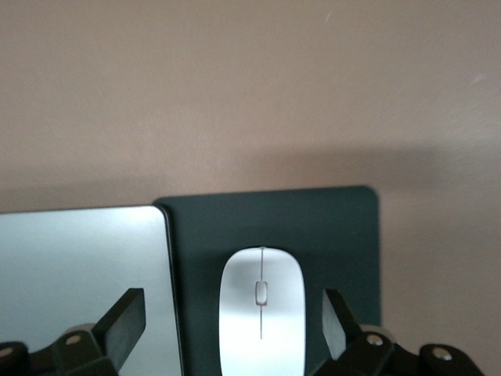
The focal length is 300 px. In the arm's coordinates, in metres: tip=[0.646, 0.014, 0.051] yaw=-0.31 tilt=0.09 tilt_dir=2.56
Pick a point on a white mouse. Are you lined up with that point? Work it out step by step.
White mouse: at (261, 313)
Going straight down, the gripper lands at: (244, 277)
Error right in the image ≈ 0.012 m
Error up in the image ≈ -0.025 m
Image right, in the arm's axes = (cos(yaw), sin(yaw)) = (cos(-0.31), sin(-0.31)) = (0.952, -0.305)
Image up, in the arm's axes = (-sin(yaw), cos(yaw)) = (0.305, 0.952)
Move = error right × image right + error up × image up = 0.012 × (0.952, -0.305) + (-0.025) × (0.305, 0.952) = (0.004, -0.027) m
Goal = tip + move = (0.646, 0.014) + (0.004, -0.027) = (0.650, -0.013) m
Distance to move = √(0.004² + (-0.027)²) = 0.027 m
Lined up (within 0.02 m)? 0.027 ≥ 0.02, so no
